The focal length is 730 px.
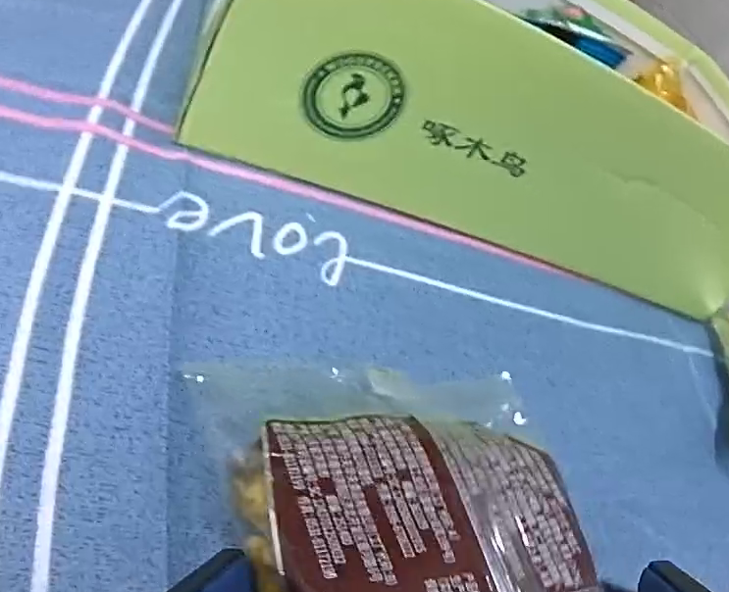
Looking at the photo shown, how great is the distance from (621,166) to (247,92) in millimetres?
146

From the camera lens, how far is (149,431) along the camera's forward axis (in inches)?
6.90

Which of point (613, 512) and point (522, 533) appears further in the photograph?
point (613, 512)

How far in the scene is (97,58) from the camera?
10.37 inches

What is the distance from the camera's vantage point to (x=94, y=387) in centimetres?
17.6

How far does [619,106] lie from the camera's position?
255 millimetres

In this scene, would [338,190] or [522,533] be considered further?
[338,190]

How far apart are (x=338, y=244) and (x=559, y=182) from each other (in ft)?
0.306

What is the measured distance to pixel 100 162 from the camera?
9.02 inches

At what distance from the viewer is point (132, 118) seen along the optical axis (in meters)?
0.251

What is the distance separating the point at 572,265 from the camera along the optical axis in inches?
12.52

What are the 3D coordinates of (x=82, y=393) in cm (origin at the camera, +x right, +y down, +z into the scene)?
(-7.1, 2.2, 17.3)

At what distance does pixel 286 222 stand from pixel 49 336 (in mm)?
98

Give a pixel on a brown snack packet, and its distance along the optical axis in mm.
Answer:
(441, 568), 137 mm

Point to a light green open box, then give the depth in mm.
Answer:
[490, 147], 268 mm

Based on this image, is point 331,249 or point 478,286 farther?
point 478,286

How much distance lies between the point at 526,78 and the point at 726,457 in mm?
185

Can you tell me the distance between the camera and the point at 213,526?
167 mm

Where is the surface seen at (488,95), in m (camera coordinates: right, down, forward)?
(0.042, -0.072, 0.250)
